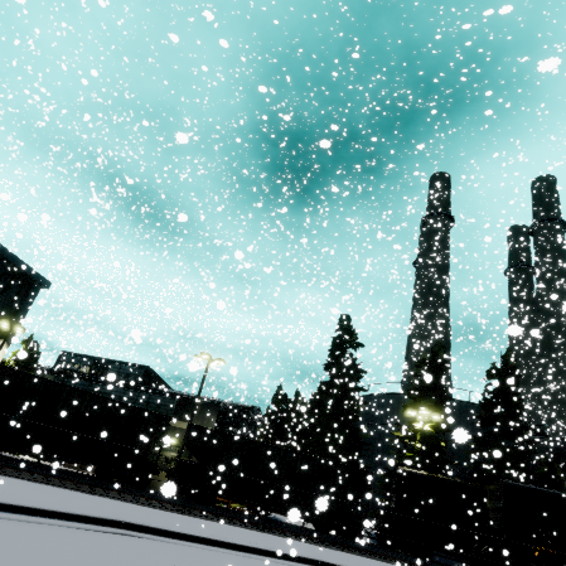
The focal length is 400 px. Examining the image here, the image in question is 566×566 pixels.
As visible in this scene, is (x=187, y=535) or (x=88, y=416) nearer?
(x=187, y=535)

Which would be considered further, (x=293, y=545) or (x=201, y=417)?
(x=201, y=417)

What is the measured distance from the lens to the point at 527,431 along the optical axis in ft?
106

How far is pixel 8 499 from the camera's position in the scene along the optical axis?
8.80 metres

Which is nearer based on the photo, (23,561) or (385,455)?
(23,561)

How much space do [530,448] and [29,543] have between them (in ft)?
134

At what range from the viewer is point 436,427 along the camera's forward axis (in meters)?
31.3

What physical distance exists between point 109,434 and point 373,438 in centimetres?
2631

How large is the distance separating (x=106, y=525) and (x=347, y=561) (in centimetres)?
903

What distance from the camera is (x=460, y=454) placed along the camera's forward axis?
35211 mm

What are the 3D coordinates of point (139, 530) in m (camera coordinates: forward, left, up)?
(10.55, 3.89, -6.73)

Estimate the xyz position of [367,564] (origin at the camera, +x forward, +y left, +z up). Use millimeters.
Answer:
(15295, -3273, -11010)

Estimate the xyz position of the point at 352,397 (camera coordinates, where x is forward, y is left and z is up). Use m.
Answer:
(36.86, -6.36, -10.78)

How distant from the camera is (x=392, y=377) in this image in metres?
12.4

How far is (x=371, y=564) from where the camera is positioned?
15.7 m

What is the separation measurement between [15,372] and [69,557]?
17297 mm

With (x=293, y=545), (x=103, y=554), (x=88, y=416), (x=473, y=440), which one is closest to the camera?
(x=103, y=554)

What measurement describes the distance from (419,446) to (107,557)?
26721 millimetres

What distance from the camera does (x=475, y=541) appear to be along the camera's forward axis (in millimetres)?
28482

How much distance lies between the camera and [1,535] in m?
6.98

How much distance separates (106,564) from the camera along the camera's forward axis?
684 cm

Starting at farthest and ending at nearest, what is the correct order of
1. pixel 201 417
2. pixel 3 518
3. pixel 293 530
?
1. pixel 201 417
2. pixel 293 530
3. pixel 3 518

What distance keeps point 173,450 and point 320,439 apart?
1339 centimetres
